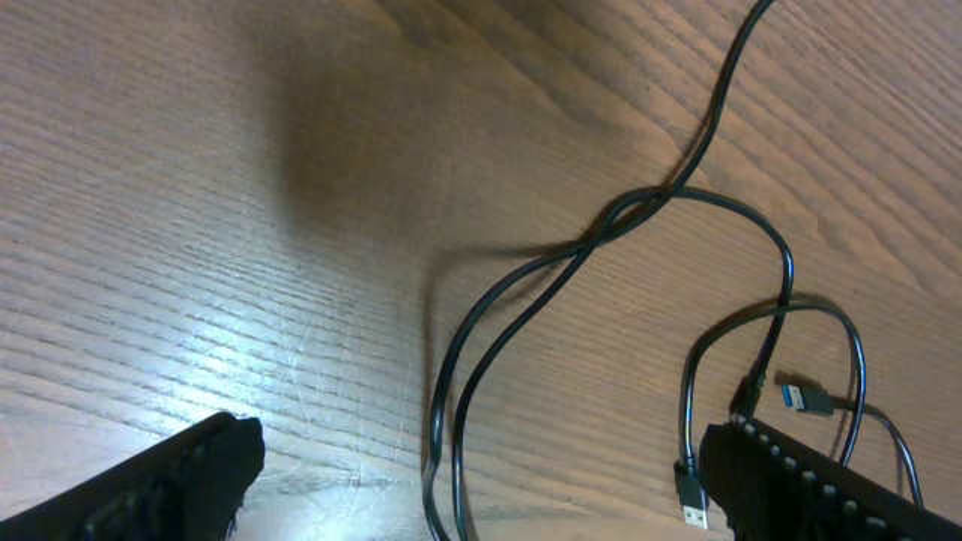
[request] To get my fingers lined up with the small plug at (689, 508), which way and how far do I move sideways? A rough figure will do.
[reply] Roughly 11 cm to the right for the small plug at (689, 508).
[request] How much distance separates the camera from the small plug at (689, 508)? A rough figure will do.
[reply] The small plug at (689, 508) sits about 27 cm away.
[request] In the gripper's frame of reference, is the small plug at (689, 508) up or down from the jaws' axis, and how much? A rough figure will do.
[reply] Move 17 cm down.
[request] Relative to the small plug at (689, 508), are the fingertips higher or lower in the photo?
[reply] In the photo, the fingertips appear higher than the small plug at (689, 508).
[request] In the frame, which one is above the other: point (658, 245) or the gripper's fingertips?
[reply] Point (658, 245) appears above the gripper's fingertips in the frame.
